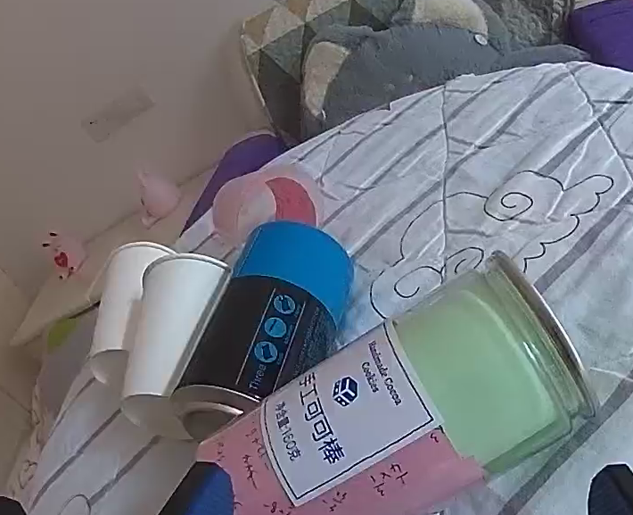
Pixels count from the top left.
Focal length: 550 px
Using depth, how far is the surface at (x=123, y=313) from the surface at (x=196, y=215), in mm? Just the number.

662

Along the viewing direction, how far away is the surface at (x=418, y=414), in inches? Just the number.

6.0

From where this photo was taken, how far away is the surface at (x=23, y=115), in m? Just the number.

1.510

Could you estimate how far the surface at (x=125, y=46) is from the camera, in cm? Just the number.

133.5

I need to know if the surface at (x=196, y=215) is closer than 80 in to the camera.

Yep

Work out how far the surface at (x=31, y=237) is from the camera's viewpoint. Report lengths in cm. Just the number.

180.7

